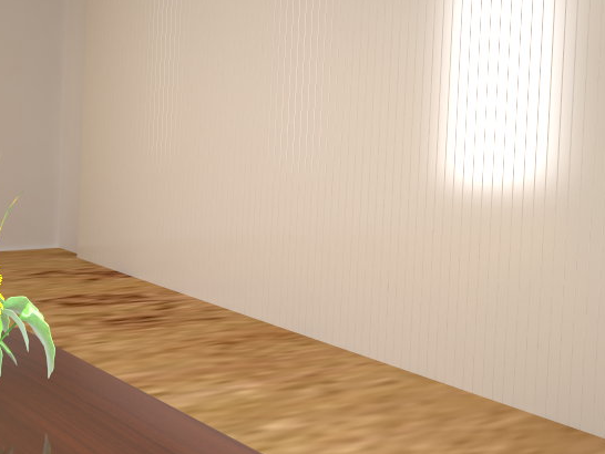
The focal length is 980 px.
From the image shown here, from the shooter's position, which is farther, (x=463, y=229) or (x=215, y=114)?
(x=215, y=114)

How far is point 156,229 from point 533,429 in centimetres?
295

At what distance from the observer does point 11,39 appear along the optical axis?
6.76m

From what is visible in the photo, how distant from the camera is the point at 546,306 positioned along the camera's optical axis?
377 centimetres

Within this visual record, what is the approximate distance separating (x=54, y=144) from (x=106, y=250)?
3.64 ft

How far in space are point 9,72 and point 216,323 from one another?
2854 millimetres

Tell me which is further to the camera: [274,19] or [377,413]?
[274,19]

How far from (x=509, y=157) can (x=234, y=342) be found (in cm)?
162

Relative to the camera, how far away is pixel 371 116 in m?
4.45

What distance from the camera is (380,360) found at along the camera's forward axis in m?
4.49

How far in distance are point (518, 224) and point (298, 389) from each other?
42.8 inches

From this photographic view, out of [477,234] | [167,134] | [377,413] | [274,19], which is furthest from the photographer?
[167,134]

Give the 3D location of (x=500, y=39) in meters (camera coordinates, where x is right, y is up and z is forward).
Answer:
(0.79, 0.75, 3.86)

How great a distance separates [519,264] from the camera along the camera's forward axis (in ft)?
12.7

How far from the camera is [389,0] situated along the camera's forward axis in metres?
4.33

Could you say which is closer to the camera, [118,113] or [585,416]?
[585,416]

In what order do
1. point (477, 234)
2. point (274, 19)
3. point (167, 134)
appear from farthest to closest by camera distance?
point (167, 134), point (274, 19), point (477, 234)

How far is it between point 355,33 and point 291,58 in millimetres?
478

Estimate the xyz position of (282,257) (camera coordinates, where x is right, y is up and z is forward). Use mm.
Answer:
(-105, -151, 5017)

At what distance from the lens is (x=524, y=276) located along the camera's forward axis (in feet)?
12.6

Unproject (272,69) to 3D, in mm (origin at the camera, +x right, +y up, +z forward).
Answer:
(-157, 816, 5010)

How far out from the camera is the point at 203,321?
509 cm

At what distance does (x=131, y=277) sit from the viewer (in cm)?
618
